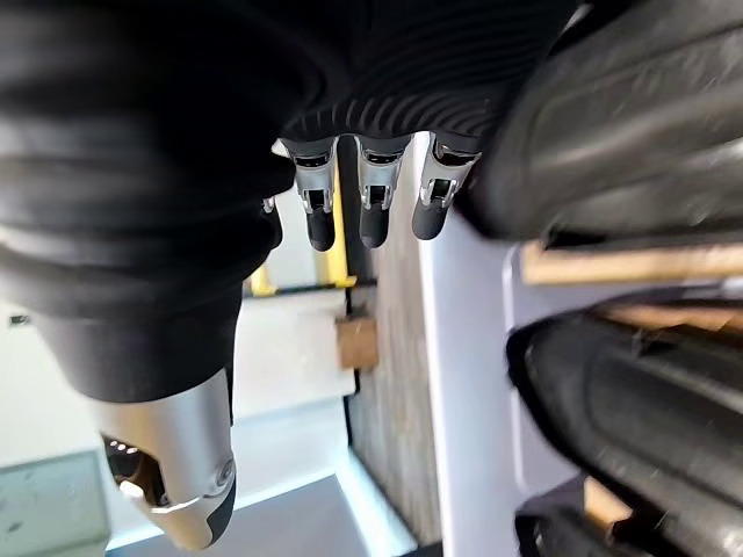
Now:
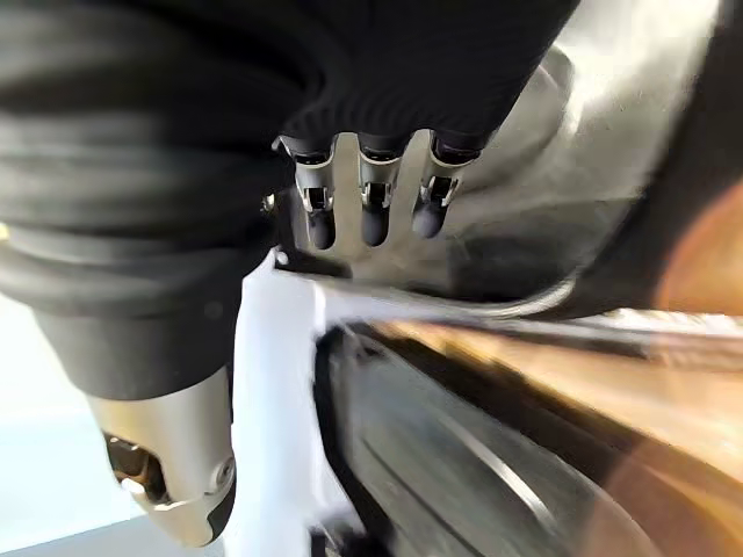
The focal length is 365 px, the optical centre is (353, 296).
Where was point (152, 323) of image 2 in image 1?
on the gripper
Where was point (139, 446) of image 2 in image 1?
on the gripper
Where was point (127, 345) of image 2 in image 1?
on the gripper
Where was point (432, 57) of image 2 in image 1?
on the gripper
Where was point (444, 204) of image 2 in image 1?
on the gripper
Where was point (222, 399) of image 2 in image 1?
on the gripper
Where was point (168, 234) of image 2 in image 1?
on the gripper
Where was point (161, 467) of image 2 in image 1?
on the gripper
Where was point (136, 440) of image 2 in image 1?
on the gripper
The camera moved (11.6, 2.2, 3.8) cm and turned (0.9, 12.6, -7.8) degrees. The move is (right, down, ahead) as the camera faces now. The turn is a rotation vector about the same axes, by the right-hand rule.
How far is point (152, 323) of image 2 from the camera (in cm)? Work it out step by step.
In image 1: it moves with the camera, so can't triangulate
Depth ≈ 6.0 cm
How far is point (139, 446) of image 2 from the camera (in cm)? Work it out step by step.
In image 1: it moves with the camera, so can't triangulate
Depth ≈ 7.4 cm
